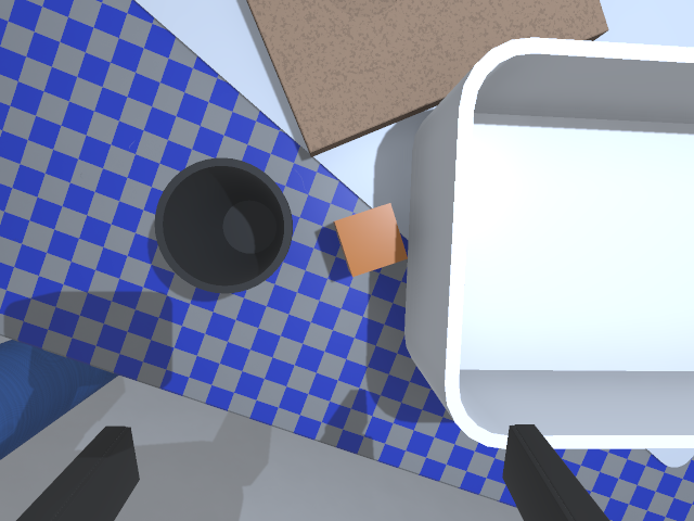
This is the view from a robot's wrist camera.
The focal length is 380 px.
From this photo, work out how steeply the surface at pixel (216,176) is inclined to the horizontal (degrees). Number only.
84
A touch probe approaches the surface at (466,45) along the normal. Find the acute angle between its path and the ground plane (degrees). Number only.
90
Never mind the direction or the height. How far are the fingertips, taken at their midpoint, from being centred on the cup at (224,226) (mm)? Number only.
76
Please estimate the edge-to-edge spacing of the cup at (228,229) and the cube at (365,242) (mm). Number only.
21
